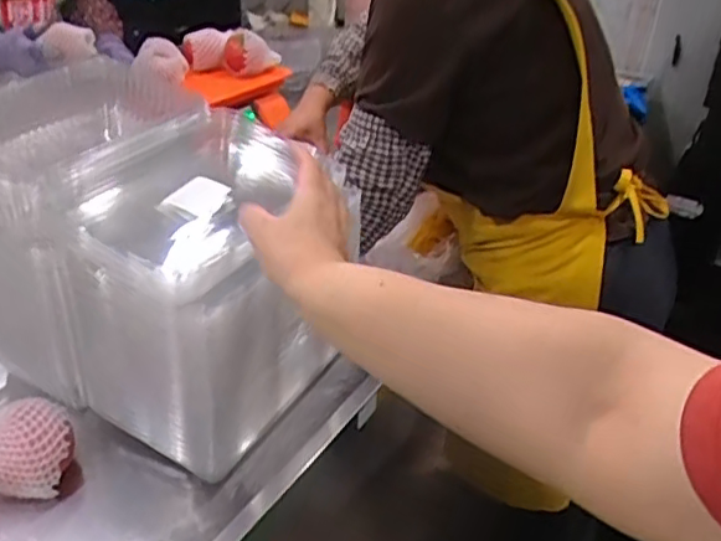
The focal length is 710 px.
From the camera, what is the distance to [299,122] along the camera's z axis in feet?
4.010

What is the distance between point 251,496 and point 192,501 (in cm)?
5.9

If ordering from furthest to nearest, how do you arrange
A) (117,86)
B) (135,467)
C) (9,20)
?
(9,20), (117,86), (135,467)

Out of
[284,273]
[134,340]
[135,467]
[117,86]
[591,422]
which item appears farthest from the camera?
[117,86]

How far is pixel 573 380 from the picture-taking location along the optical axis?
0.372 meters

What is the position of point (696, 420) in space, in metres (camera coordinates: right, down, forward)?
(0.143, 0.064, 0.308)

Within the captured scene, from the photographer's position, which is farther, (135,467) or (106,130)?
(106,130)

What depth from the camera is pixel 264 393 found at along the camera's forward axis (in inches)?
27.96

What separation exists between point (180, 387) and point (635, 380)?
1.309 feet

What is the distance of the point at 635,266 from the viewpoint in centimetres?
87.1

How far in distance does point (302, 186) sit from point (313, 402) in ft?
0.961

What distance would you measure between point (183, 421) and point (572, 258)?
48.3 centimetres

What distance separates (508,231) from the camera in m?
0.859

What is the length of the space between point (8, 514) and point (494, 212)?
618mm

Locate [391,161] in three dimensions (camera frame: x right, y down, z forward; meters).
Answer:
(0.036, -0.126, 0.828)

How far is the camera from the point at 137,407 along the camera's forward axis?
0.665 meters

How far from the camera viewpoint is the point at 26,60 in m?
1.178

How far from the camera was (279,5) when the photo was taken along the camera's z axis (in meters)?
2.101

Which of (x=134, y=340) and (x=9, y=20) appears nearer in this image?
(x=134, y=340)

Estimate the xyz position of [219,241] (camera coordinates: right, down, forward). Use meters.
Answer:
(-0.121, -0.025, 0.607)

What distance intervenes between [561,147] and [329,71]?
46.2 cm

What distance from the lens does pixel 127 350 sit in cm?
63.0

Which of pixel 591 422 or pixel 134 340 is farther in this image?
pixel 134 340
